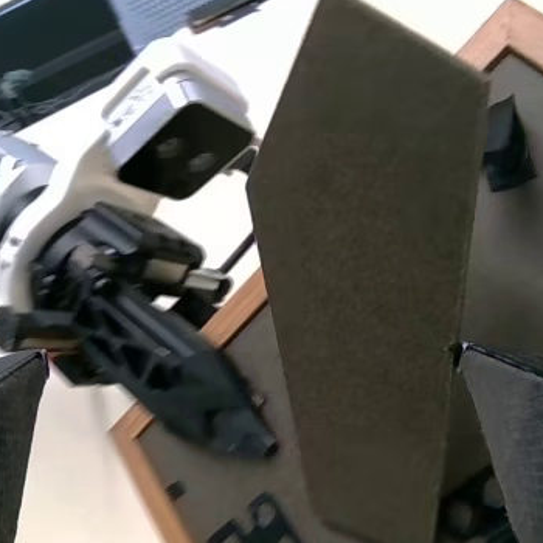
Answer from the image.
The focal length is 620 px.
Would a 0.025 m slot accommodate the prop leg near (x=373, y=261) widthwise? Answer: No.
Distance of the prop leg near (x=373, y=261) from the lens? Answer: About 0.109 m.
